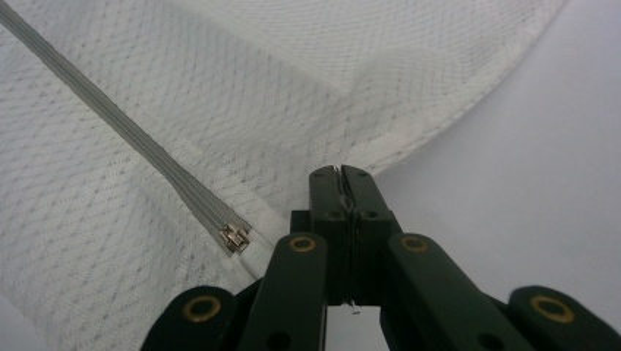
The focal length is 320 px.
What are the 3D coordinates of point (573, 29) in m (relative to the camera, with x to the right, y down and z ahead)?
(0.194, -0.107, 0.232)

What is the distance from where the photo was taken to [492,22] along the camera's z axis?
0.747 ft

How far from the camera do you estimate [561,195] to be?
17.2cm

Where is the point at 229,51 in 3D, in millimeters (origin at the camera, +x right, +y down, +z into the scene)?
(-48, -76, 192)

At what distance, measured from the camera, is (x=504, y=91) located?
200mm

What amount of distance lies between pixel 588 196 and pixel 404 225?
107 mm

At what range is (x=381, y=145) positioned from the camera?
0.485 feet

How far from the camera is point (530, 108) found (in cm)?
19.6

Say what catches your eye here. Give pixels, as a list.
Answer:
- zipper [131,144]
- mesh bag [218,95]

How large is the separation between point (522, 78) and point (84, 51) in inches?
10.94

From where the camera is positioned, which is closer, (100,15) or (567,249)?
(567,249)

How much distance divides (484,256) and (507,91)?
11.2 centimetres

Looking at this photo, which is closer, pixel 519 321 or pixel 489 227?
pixel 519 321

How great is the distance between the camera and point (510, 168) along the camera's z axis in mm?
176

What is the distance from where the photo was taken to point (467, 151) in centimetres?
17.9

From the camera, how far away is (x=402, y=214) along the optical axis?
0.527 ft

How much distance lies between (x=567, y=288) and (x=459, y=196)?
6.4 cm

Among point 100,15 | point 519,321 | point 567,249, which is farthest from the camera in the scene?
point 100,15
